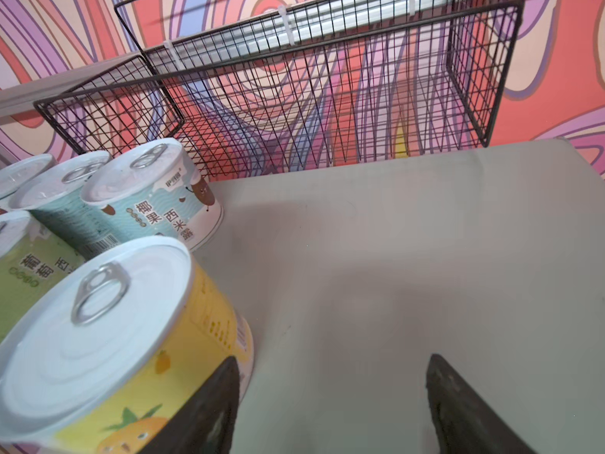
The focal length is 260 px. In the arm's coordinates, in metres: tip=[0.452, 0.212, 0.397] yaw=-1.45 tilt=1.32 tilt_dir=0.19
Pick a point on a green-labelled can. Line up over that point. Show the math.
Green-labelled can: at (23, 260)
Spot straight below the gripper: (342, 400)
Offset right in the picture ≈ -0.187 m
Offset up in the picture ≈ 0.069 m
Picture right, in the arm's axes = (cos(yaw), sin(yaw)) = (cos(-1.45), sin(-1.45)) = (0.121, -0.993)
Picture up, in the arm's axes = (-sin(yaw), cos(yaw)) = (0.993, 0.121)
Move = offset right * picture right + offset up * picture up = -0.187 * (0.121, -0.993) + 0.069 * (0.993, 0.121) = (0.046, 0.194) m
Goal = tip + move = (0.452, 0.212) + (0.046, 0.194) = (0.498, 0.406) m
Length of the move = sqrt(0.046^2 + 0.194^2) = 0.199 m
Lined up already (within 0.02 m)? 0.199 >= 0.02, so no
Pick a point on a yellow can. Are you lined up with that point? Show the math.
Yellow can: at (105, 358)
Spot straight below the gripper: (342, 400)
Offset right in the picture ≈ -0.068 m
Offset up in the picture ≈ -0.001 m
Picture right, in the arm's axes = (cos(yaw), sin(yaw)) = (cos(-1.45), sin(-1.45)) = (0.121, -0.993)
Picture up, in the arm's axes = (-sin(yaw), cos(yaw)) = (0.993, 0.121)
Move = offset right * picture right + offset up * picture up = -0.068 * (0.121, -0.993) + (-0.001) * (0.993, 0.121) = (-0.009, 0.067) m
Goal = tip + move = (0.452, 0.212) + (-0.009, 0.067) = (0.443, 0.279) m
Length of the move = sqrt((-0.009)^2 + 0.067^2) = 0.068 m
Lined up (within 0.02 m)? 0.068 >= 0.02, so no
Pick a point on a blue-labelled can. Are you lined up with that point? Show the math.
Blue-labelled can: at (149, 189)
Spot straight below the gripper: (342, 400)
Offset right in the picture ≈ -0.116 m
Offset up in the picture ≈ 0.109 m
Picture right, in the arm's axes = (cos(yaw), sin(yaw)) = (cos(-1.45), sin(-1.45)) = (0.121, -0.993)
Picture up, in the arm's axes = (-sin(yaw), cos(yaw)) = (0.993, 0.121)
Move = offset right * picture right + offset up * picture up = -0.116 * (0.121, -0.993) + 0.109 * (0.993, 0.121) = (0.094, 0.128) m
Goal = tip + move = (0.452, 0.212) + (0.094, 0.128) = (0.546, 0.340) m
Length of the move = sqrt(0.094^2 + 0.128^2) = 0.159 m
Lined up (within 0.02 m)? 0.159 >= 0.02, so no
